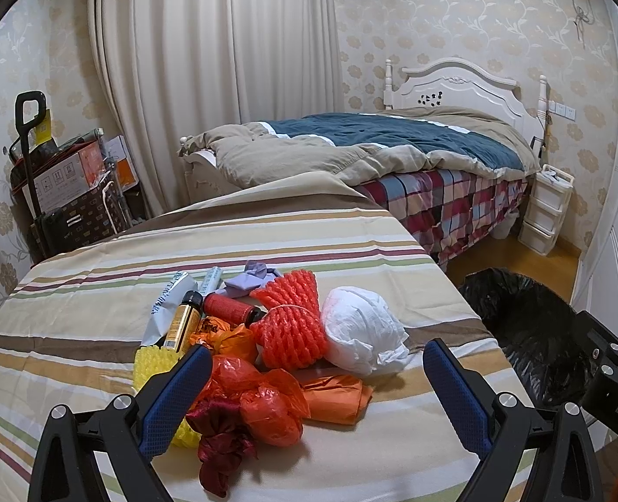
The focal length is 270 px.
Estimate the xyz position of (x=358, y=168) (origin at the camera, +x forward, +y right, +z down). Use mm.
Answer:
(547, 104, -178)

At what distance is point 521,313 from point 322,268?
372 mm

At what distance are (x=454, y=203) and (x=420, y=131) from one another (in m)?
0.57

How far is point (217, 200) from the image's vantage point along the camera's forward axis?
1.408 feet

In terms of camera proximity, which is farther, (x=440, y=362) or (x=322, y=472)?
(x=322, y=472)

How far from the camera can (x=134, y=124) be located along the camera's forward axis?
1.43 metres

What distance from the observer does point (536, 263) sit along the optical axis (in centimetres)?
125.8

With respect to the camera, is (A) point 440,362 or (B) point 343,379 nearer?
(A) point 440,362

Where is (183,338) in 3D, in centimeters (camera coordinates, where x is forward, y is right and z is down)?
(19.5, -10.4, 7.0)

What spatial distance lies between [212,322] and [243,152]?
0.62 metres

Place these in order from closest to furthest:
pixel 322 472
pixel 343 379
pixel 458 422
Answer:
1. pixel 458 422
2. pixel 322 472
3. pixel 343 379

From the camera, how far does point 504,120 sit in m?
1.45

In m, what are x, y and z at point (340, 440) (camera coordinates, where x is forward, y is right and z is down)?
(0.139, 0.020, 0.121)

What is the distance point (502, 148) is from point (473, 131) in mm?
412

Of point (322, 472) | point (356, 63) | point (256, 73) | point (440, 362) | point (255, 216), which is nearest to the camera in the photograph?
point (440, 362)

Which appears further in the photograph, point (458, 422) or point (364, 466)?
point (364, 466)

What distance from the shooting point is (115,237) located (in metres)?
0.41

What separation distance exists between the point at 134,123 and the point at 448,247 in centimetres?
201.7

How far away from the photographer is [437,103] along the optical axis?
1906 millimetres

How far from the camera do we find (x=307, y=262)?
30.7 centimetres

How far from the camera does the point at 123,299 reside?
0.27m

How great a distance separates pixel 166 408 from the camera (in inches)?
2.67

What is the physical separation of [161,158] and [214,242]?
1.74m
